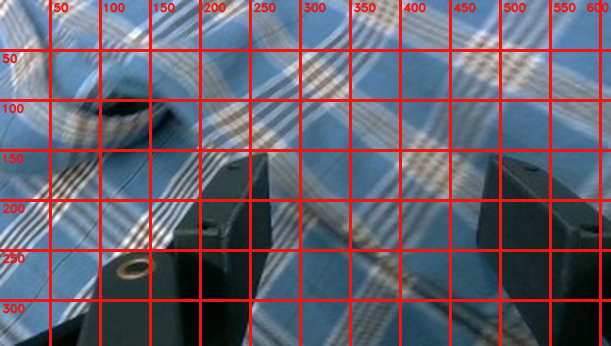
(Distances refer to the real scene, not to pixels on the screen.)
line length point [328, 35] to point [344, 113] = 3.2 cm
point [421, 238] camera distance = 12.2 cm
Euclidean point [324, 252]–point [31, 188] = 9.7 cm
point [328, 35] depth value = 15.2 cm
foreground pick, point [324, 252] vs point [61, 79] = point [324, 252]
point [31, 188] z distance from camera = 14.5 cm
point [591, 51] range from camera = 13.0 cm
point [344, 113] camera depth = 14.1 cm
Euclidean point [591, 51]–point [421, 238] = 8.1 cm
